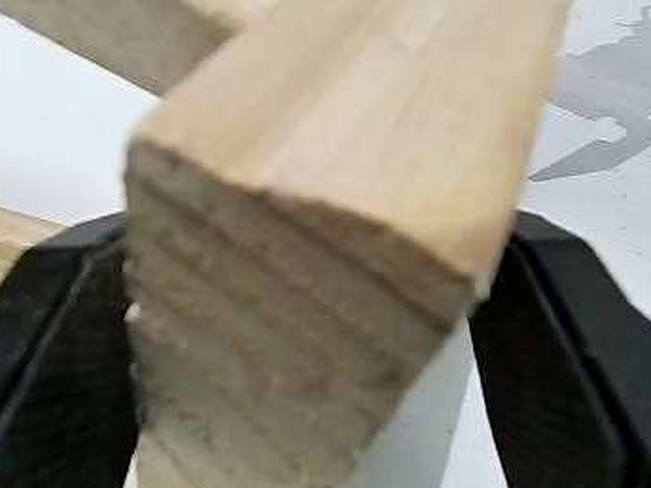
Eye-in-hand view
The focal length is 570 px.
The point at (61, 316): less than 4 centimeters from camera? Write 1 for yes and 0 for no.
0
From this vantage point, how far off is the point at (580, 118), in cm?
That's 28.0 centimeters.
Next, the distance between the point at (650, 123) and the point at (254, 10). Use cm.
About 28.3 centimeters.
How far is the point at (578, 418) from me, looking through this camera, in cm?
6.2 centimeters, roughly.
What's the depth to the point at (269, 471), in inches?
It's 3.1 inches away.
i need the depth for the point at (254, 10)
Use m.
I'd estimate 0.063 meters.
